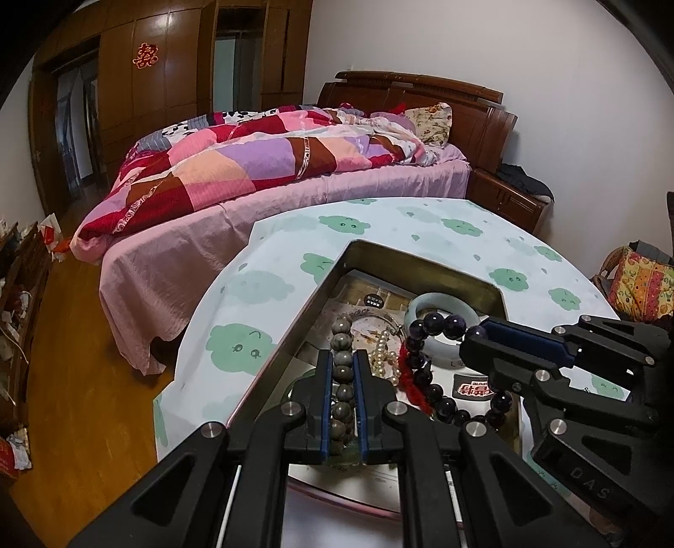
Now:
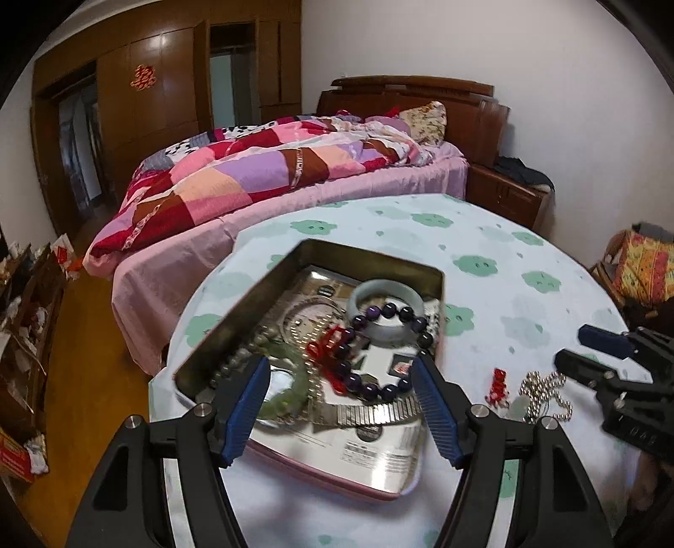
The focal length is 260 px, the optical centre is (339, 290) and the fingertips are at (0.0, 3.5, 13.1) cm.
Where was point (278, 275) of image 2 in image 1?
[329, 281]
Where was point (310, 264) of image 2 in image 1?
[353, 268]
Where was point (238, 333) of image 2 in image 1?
[287, 353]
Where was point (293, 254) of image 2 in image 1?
[343, 257]
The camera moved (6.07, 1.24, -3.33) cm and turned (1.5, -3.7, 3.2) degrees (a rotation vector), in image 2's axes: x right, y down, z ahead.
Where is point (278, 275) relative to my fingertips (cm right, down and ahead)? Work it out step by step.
Match in image 1: (329, 281)
Lens distortion: small
With the camera's turn undone = (329, 281) rotated by (-1.5, 3.7, -3.2) degrees = (345, 288)
Parallax in x = 345 - 278 = 67 px
Pixels from centre = 345 - 339 = 6 px
Depth = (focal length × move right - pixels from centre × move ahead) / parallax = (260 × 6.07 - 6 × (-3.33)) / 67 = (1578.2 - (-19.98)) / 67 = 1598.18 / 67 = 23.9 cm
Right of the camera = (x - centre x) × depth / focal length = (278 - 339) × 23.9 / 260 = -5.6 cm
Down from the camera = (y - centre y) × depth / focal length = (275 - 290) × 23.9 / 260 = -1.4 cm
Offset = (right, down, depth) - fingertips = (-5.6, -1.4, 23.9) - (0.0, 3.5, 13.1) = (-5.6, -4.9, 10.8) cm
Between the fingers? no
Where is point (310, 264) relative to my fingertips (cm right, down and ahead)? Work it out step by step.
Match in image 1: (353, 268)
Lens distortion: small
With the camera's turn undone = (353, 268) rotated by (-1.5, 3.7, -3.2) degrees = (369, 274)
Parallax in x = 369 - 310 = 59 px
Pixels from centre = 369 - 339 = 30 px
Depth = (focal length × move right - pixels from centre × move ahead) / parallax = (260 × 6.07 - 30 × (-3.33)) / 59 = (1578.2 - (-99.9)) / 59 = 1678.1 / 59 = 28.4 cm
Right of the camera = (x - centre x) × depth / focal length = (310 - 339) × 28.4 / 260 = -3.2 cm
Down from the camera = (y - centre y) × depth / focal length = (264 - 290) × 28.4 / 260 = -2.8 cm
Offset = (right, down, depth) - fingertips = (-3.2, -2.8, 28.4) - (0.0, 3.5, 13.1) = (-3.2, -6.3, 15.3) cm
Between the fingers? no
